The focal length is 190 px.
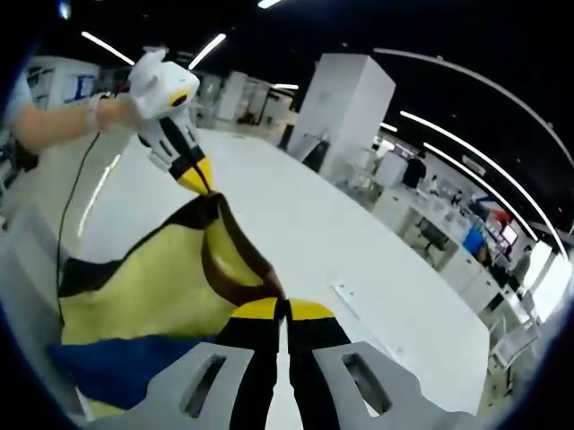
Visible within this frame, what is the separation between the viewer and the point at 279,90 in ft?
15.920

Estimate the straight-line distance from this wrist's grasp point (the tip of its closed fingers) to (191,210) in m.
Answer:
0.197

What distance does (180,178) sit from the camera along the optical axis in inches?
8.42

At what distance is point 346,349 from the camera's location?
0.055 metres

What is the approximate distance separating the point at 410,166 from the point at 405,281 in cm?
372.4

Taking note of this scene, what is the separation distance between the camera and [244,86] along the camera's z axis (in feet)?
15.379

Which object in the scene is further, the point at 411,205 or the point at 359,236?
the point at 411,205

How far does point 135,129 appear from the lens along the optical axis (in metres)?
0.169

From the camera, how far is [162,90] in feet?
0.445

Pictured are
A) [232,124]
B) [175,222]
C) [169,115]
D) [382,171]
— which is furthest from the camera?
[232,124]

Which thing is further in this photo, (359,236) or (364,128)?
(364,128)

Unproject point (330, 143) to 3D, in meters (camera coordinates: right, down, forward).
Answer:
(0.692, -1.058, 2.608)

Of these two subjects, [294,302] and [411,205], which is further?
[411,205]

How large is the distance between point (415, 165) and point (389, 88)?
1.705 m

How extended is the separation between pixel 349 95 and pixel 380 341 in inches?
114.85

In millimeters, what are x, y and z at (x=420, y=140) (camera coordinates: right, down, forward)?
(4257, -2349, 4461)

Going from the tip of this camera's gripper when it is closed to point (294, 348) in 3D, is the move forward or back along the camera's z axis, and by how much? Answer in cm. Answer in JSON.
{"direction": "back", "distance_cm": 6.6}

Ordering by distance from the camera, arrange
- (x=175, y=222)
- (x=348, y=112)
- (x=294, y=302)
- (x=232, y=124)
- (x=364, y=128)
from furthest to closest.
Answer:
(x=232, y=124), (x=364, y=128), (x=348, y=112), (x=175, y=222), (x=294, y=302)

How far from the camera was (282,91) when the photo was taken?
16.019 ft

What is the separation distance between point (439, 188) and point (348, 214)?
5.812 meters

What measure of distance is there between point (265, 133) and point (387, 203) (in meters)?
4.270

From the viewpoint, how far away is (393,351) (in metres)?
0.286

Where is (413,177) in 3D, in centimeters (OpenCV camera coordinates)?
(280.3, -81.0, 334.1)

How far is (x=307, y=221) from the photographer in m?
0.661

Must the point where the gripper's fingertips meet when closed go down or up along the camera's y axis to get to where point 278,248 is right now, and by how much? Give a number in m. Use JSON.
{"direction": "down", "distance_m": 0.031}

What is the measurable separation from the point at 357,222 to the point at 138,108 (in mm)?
837

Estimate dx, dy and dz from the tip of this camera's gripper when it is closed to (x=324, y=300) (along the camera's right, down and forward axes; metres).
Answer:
(0.078, 0.131, 0.253)
